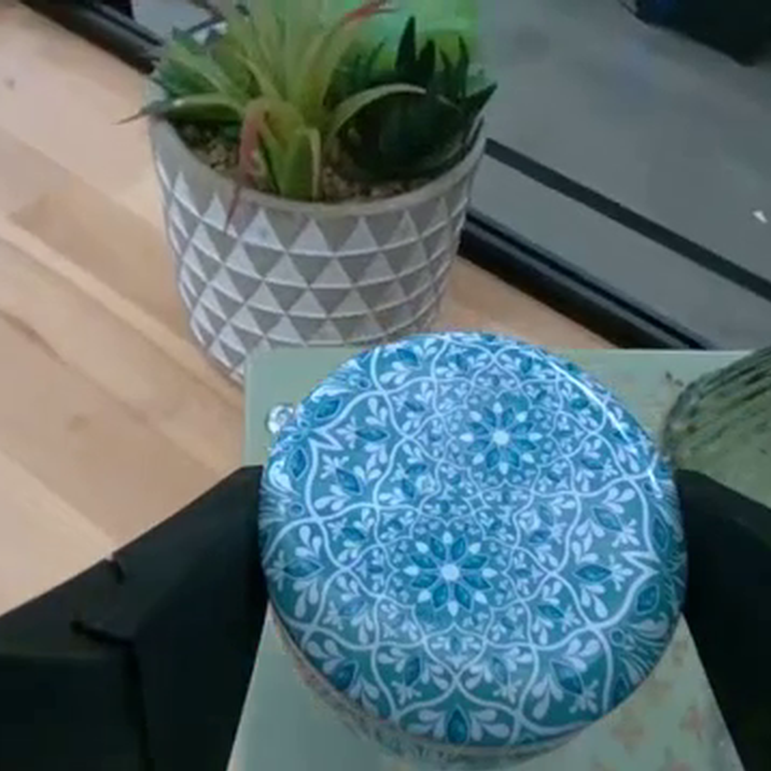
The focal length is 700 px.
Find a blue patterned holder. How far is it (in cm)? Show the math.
Position in the image: (472, 550)
Endpoints: (313, 393), (620, 700)
Apparent span = √((620 − 313)² + (700 − 393)²) = 434 px
Actual span ≈ 5.8 cm
Distance from the camera = focal length × actual span / apparent span = 700 × 5.8 / 434 = 9.4 cm
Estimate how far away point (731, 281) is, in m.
1.73
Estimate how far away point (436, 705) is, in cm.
8.4
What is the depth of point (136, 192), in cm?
40.4
